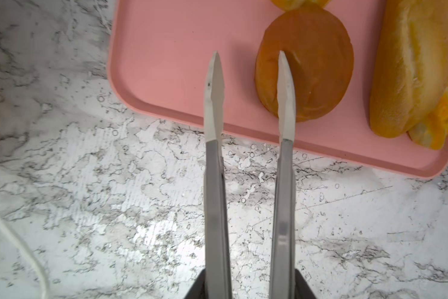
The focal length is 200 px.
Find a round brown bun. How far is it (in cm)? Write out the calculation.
Location: (312, 64)
Opposite edges: (258, 49), (351, 76)
Size in pixels = √((351 − 258)² + (76 − 49)²) = 97 px
Actual size ≈ 8.3 cm
Depth = focal length × actual size ÷ size in pixels = 200 × 8.3 ÷ 97 = 17.1 cm
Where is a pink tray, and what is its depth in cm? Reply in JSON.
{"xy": [166, 54], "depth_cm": 19.1}
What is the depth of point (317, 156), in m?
0.230
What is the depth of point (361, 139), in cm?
23.4
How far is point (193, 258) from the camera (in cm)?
21.8
